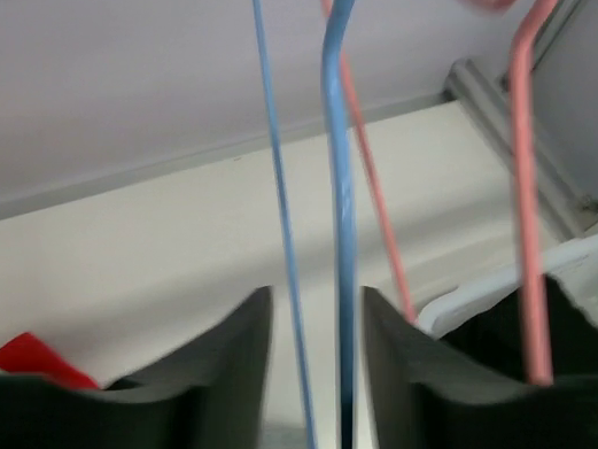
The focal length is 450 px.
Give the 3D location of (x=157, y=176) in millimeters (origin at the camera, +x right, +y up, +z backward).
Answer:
(-174, 59, -568)

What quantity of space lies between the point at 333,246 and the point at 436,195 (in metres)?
0.154

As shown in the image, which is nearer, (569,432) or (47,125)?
(569,432)

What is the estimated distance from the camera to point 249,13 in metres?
0.453

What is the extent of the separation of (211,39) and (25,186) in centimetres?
28.1

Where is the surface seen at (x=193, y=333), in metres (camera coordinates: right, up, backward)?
(-0.110, -0.114, -0.471)

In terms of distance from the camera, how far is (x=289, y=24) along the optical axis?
0.480 metres

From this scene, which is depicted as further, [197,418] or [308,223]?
[308,223]

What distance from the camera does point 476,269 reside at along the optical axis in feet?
1.708

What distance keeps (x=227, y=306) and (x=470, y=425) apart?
0.457 metres

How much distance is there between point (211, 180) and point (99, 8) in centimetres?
21.9

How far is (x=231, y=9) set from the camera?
0.443 m

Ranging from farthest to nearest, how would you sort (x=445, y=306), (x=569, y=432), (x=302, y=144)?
(x=302, y=144) > (x=445, y=306) > (x=569, y=432)

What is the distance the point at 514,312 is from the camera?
387 mm

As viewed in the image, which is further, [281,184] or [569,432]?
[281,184]

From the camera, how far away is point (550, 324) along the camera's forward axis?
382mm

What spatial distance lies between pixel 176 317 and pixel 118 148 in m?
0.213

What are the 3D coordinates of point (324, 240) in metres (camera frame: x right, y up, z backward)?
(0.030, -0.019, -0.530)

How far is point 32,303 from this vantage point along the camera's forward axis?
0.478 metres

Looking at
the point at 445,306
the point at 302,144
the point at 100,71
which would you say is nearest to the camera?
the point at 445,306

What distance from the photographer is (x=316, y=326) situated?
1.573ft

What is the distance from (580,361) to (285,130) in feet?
1.411

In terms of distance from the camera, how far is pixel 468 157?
60.0 centimetres
